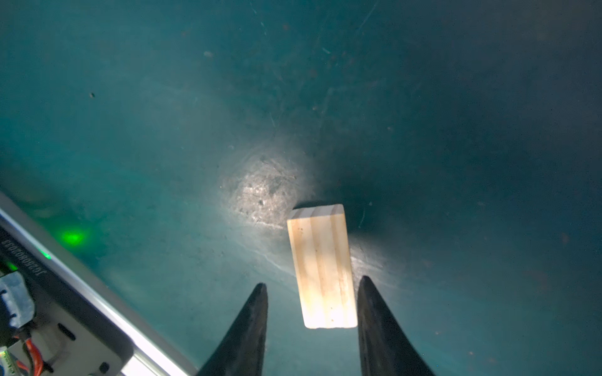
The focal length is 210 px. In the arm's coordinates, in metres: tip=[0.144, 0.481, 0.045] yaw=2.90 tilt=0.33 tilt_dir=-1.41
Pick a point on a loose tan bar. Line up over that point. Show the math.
Loose tan bar: pixel (320, 263)
Where the gripper would land: (303, 271)
Error right in the image ~ 0.009 m
Error up in the image ~ 0.005 m
Image right, in the arm's axes = (cos(yaw), sin(yaw)) = (cos(2.90), sin(2.90)) = (-0.971, 0.239)
Image up, in the arm's axes = (-sin(yaw), cos(yaw)) = (-0.239, -0.971)
Move = error right * image right + error up * image up = 0.009 * (-0.971, 0.239) + 0.005 * (-0.239, -0.971) = (-0.010, -0.003) m
Target = tip + move = (0.144, 0.481) + (-0.010, -0.003) = (0.134, 0.478) m
Distance to move = sqrt((-0.010)**2 + (-0.003)**2) = 0.010 m
Lined up before the move (within 0.02 m)? 0.010 < 0.02, so yes
